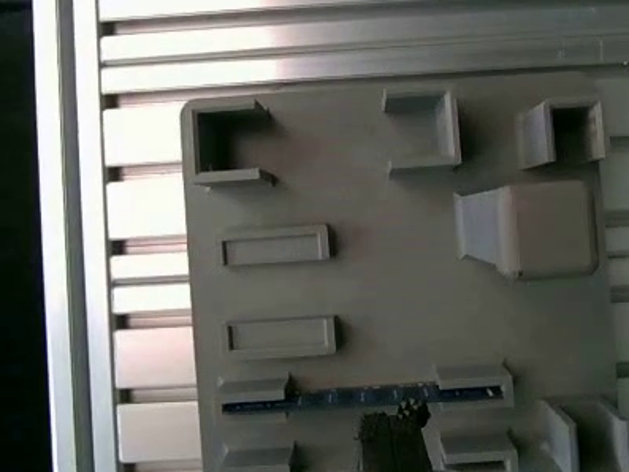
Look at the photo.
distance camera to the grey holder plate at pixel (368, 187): 12.8 inches.
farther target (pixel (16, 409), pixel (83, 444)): Pixel (16, 409).
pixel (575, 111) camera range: 11.3 inches.
